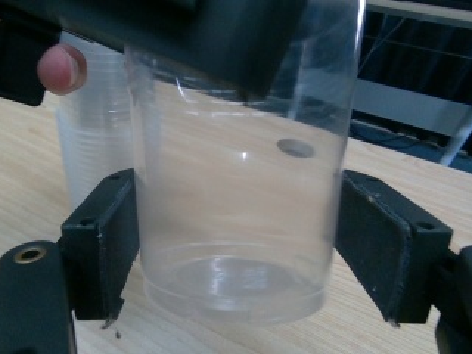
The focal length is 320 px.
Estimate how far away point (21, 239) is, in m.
0.239
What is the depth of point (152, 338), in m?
0.191
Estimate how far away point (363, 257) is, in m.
0.088
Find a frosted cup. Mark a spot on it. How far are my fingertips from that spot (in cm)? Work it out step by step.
Where the fingertips would meet: pixel (231, 195), depth ~ 11.2 cm
Frosted cup: pixel (239, 157), depth ~ 7.9 cm
Ahead = object depth - fingertip depth = 7.9 - 11.2 = -3.3 cm
Right of the fingertips ~ -0.1 cm
Down from the fingertips ~ -1.1 cm
Total distance = sqrt(ahead**2 + right**2 + down**2) = sqrt((-3.3)**2 + (-0.1)**2 + (-1.1)**2) = 3.5 cm
